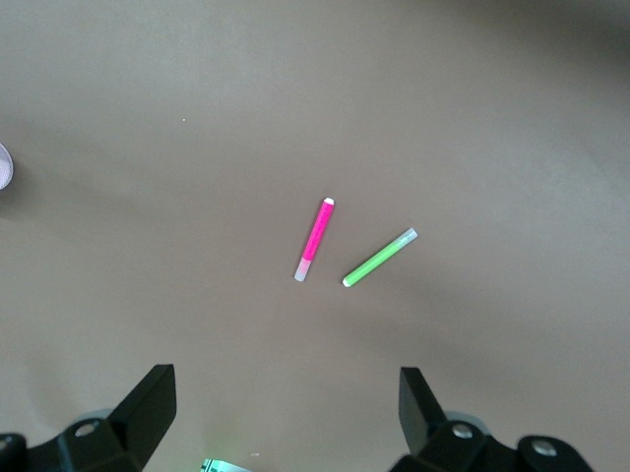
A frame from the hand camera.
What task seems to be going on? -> The gripper seems to be getting ready to pick up one of the items lying on the surface.
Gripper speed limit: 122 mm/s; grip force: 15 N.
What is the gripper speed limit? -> 122 mm/s
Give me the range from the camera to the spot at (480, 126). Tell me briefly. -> From the lens, the spot at (480, 126) is about 53.0cm away.
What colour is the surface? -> The surface is a plain greyish-brown.
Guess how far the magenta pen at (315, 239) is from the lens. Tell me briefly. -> From where the picture was taken, the magenta pen at (315, 239) is about 56.3cm away.
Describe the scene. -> A pink marker and a green marker lie near each other on a plain grey-brown surface. Two black gripper fingers show at the bottom, with part of a teal object between them. A whitish round-edged object is partly visible at the left edge.
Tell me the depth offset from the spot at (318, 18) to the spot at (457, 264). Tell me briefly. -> Relative to the spot at (318, 18), the spot at (457, 264) is further back by 7.6cm.
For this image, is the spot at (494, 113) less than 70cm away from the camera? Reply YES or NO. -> YES
